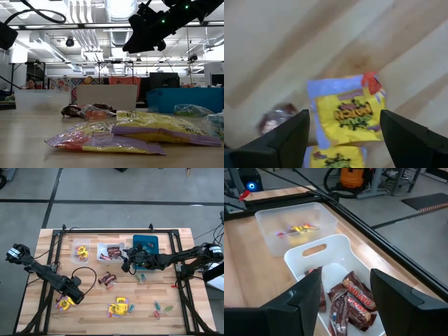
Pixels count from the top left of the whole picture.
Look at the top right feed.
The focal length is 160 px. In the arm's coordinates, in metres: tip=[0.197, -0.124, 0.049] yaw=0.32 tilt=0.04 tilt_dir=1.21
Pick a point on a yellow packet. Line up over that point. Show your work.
Yellow packet: pixel (350, 114)
Going straight down, the gripper lands at: (340, 91)
Error right in the image ≈ 0.011 m
Error up in the image ≈ -0.025 m
Image right, in the arm's axes = (cos(yaw), sin(yaw)) = (cos(0.32), sin(0.32)) = (0.949, 0.315)
Image up, in the arm's axes = (-sin(yaw), cos(yaw)) = (-0.315, 0.949)
Move = error right × image right + error up × image up = 0.011 × (0.949, 0.315) + (-0.025) × (-0.315, 0.949) = (0.018, -0.020) m
New position = tip + move = (0.197, -0.124) + (0.018, -0.020) = (0.215, -0.144) m
Length of the move = √(0.018² + (-0.020)²) = 0.027 m
Already lined up (within 0.02 m)? 0.027 ≥ 0.02, so no
